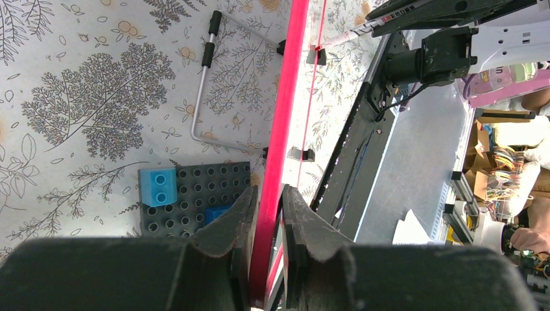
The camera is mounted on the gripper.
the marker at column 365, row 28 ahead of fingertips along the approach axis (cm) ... 18.4
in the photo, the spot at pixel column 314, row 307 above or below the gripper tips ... below
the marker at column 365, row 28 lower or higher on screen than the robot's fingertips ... higher
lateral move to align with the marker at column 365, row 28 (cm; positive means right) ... +8.7
